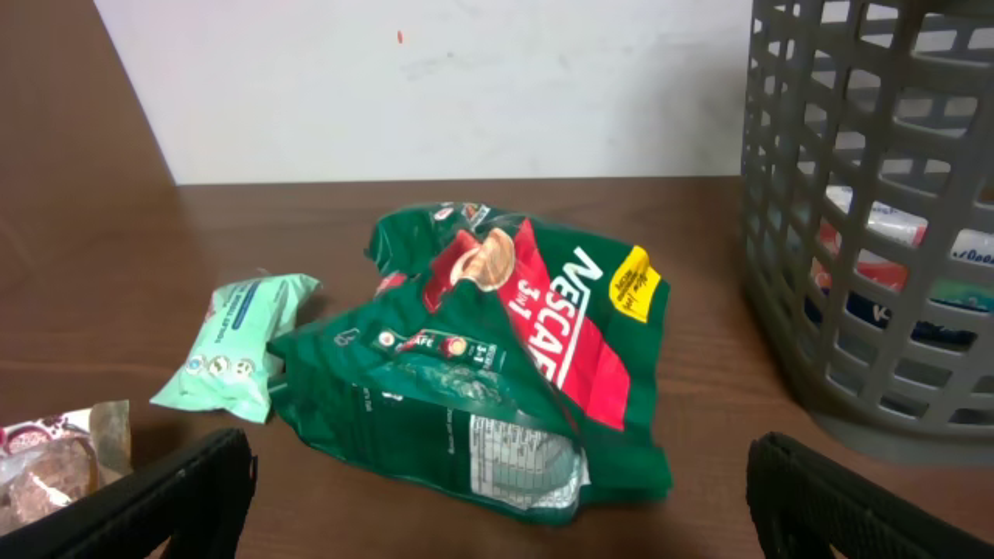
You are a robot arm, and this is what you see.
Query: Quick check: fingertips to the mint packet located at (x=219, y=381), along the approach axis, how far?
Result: 19.3 centimeters or so.
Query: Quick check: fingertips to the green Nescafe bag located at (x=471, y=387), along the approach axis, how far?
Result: 11.7 centimeters or so.
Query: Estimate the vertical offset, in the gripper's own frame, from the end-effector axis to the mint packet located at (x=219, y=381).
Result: The up/down move of the end effector in its own frame that lines it up with the mint packet located at (x=219, y=381) is 13.0 centimeters down.
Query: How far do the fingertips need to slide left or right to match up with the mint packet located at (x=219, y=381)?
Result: Estimate: 18.2 centimeters to the left.
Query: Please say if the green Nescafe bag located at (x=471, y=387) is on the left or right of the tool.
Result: Confirmed: left.
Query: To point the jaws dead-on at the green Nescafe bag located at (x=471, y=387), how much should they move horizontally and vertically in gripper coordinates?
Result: Move 1.3 centimeters to the left and 7.5 centimeters down.
